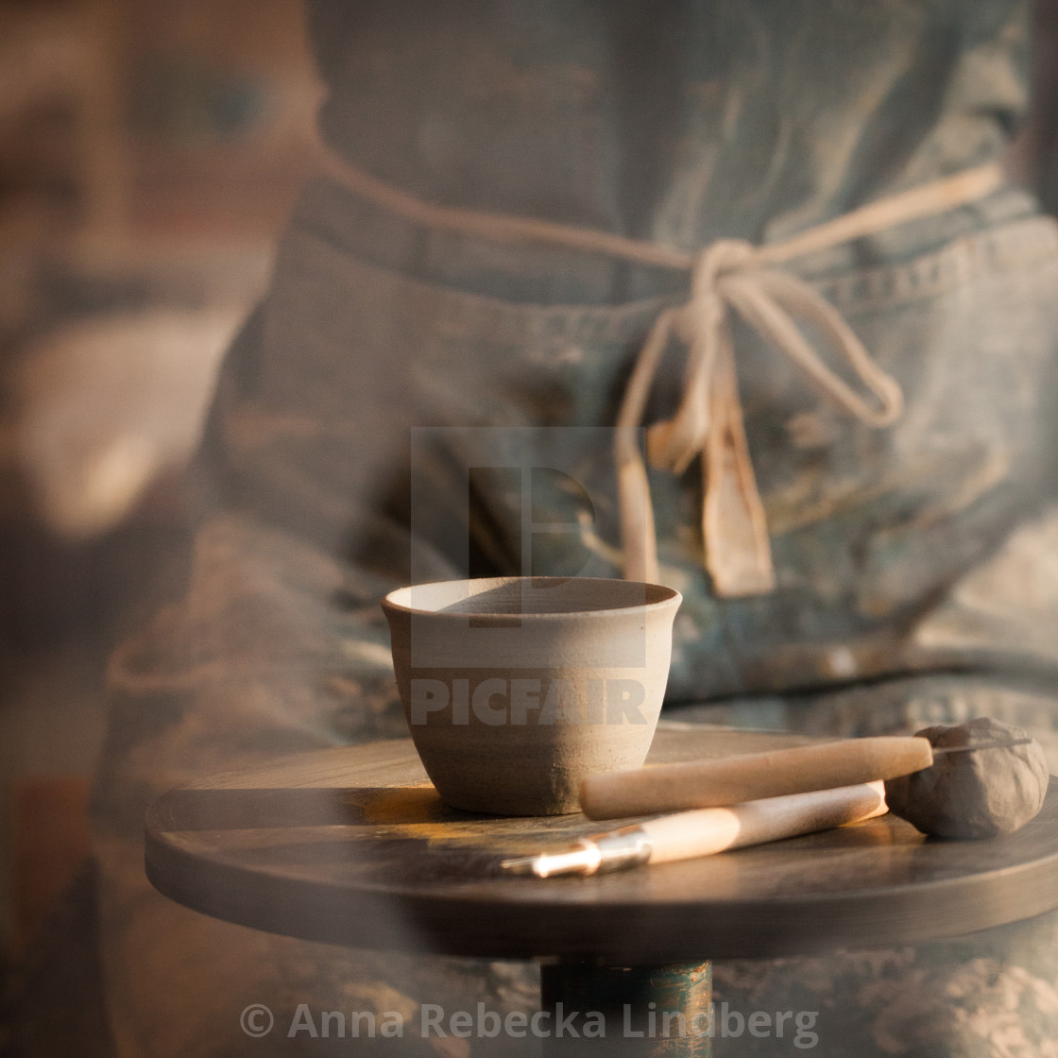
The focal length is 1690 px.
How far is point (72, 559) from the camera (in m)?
0.700
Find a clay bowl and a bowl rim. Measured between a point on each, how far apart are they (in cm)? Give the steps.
Clay bowl: at (530, 685), depth ~ 53.1 cm
Bowl rim: at (529, 617), depth ~ 52.7 cm
Difference in the image plane ~ 2.2 cm
Depth difference = 53.1 - 52.7 = 0.4 cm
Total distance = sqrt(difference in the image plane**2 + depth difference**2) = sqrt(2.2**2 + 0.4**2) = 2.2 cm
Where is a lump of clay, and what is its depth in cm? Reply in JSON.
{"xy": [972, 784], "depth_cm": 50.8}
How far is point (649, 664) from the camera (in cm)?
55.1
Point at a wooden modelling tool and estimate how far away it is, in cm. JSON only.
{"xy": [765, 776], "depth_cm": 51.3}
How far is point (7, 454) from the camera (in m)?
0.653
